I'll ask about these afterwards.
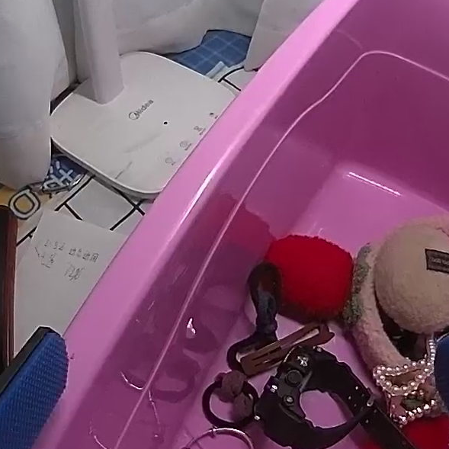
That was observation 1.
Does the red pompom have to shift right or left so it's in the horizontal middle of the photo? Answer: left
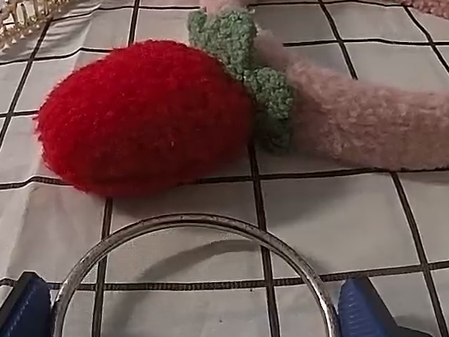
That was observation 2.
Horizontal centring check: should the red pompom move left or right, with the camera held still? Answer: right
